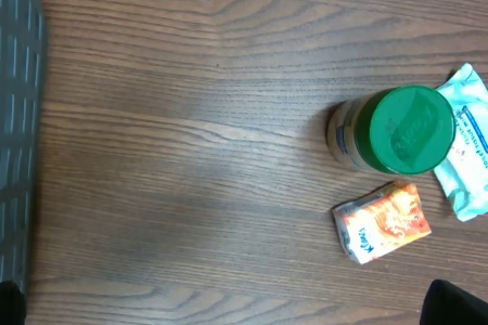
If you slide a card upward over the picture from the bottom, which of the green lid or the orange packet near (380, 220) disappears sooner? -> The orange packet
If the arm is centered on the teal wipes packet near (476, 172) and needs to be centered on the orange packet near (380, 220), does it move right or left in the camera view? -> Left
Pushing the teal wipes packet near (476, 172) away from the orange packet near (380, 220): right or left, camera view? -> Right
